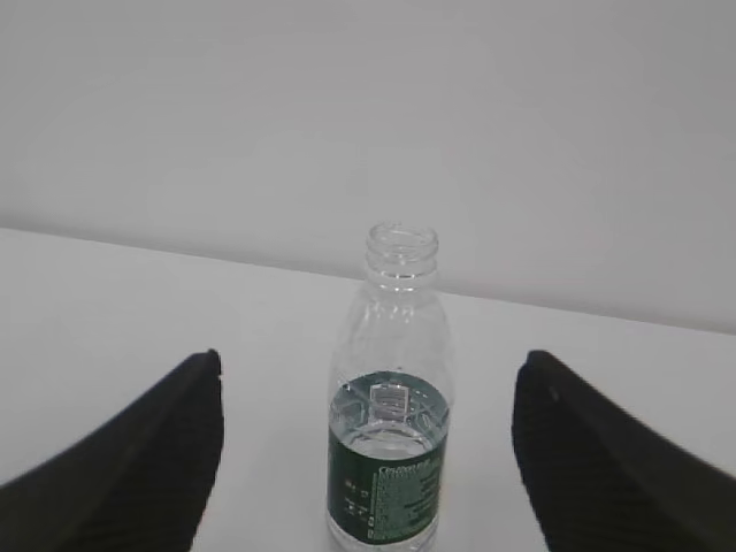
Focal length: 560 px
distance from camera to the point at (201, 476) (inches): 4
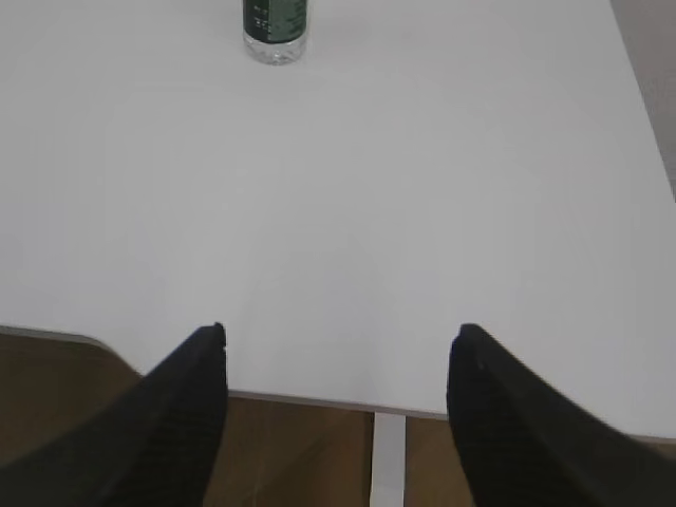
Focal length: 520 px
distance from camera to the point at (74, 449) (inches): 3
